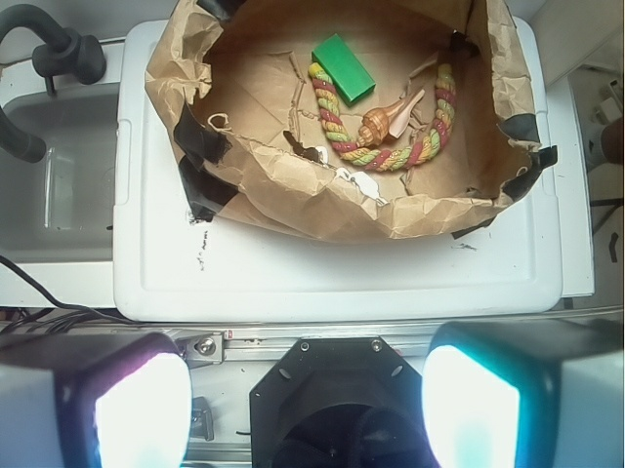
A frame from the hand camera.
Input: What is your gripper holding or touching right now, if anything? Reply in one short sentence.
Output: My gripper isn't holding or touching anything.
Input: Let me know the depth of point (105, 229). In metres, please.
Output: 0.303 meters
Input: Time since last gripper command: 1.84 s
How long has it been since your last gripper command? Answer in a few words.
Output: 1.84 seconds
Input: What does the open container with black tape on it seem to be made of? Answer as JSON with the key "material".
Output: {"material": "brown paper"}
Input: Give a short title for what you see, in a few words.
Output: Assorted objects in a paper bag
